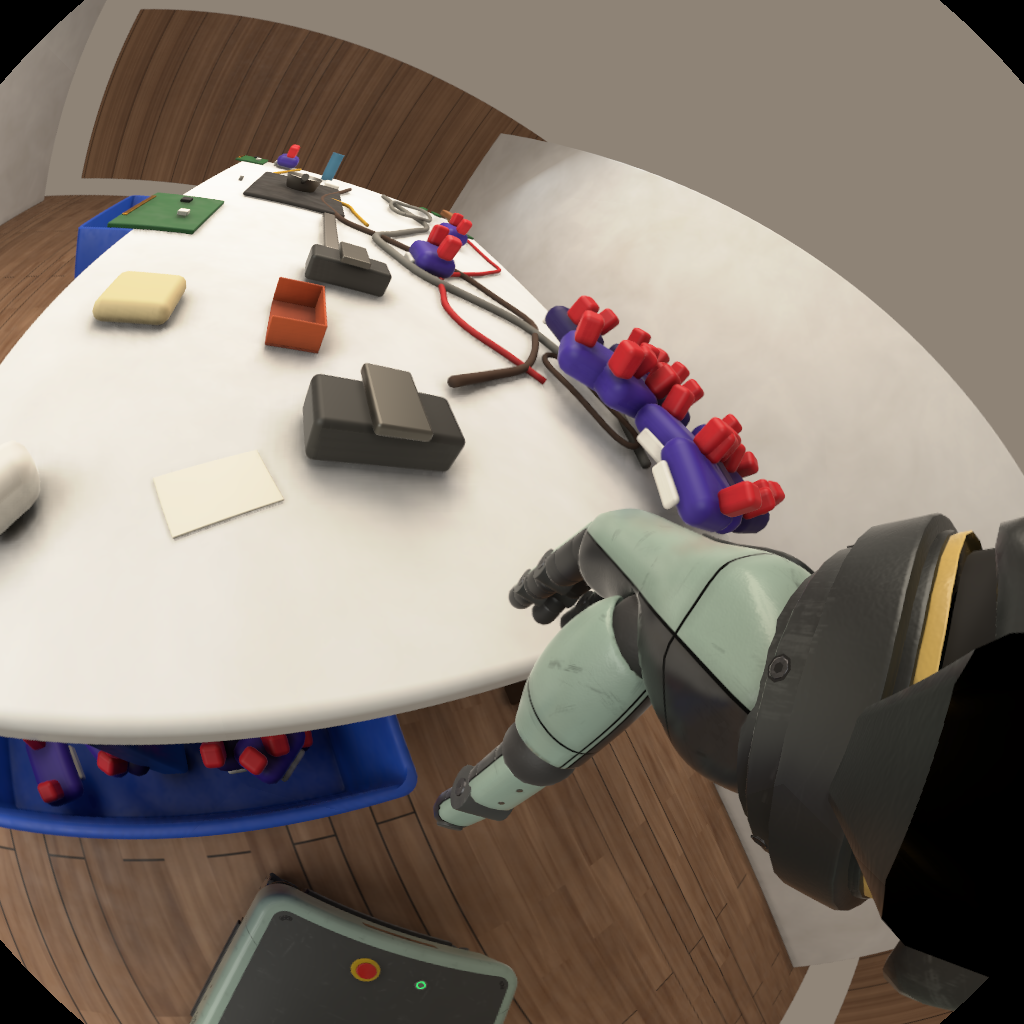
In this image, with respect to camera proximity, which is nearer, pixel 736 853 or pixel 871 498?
pixel 871 498

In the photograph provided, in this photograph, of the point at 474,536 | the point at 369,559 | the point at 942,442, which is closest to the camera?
the point at 369,559

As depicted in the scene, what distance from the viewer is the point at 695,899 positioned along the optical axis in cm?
83.5

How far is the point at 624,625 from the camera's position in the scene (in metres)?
0.084

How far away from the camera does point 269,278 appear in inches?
17.40

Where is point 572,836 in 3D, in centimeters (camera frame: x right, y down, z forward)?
(17.2, 92.1, 87.3)

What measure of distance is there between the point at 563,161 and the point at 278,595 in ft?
10.020

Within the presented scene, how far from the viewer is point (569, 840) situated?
0.860 meters

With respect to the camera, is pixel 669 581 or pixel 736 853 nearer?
pixel 669 581

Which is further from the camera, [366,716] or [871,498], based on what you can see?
[871,498]

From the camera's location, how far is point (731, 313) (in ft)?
4.262

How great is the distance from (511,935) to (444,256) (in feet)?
5.260

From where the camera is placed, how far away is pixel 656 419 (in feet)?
1.863

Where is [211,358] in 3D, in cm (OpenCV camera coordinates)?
(-29.4, -15.0, 29.6)

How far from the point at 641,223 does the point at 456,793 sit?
2.243 m

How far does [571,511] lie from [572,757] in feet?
1.276

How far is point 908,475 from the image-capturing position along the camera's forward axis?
824 mm

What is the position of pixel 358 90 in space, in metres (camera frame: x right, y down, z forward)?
(-1.588, -4.360, 2.271)

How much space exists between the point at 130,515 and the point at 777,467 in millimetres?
1568

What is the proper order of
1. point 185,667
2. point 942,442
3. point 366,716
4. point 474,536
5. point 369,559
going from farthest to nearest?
point 942,442, point 474,536, point 369,559, point 366,716, point 185,667

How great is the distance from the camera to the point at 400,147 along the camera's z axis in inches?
119.85

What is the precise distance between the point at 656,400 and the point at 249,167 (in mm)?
1652

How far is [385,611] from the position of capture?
25.7 centimetres
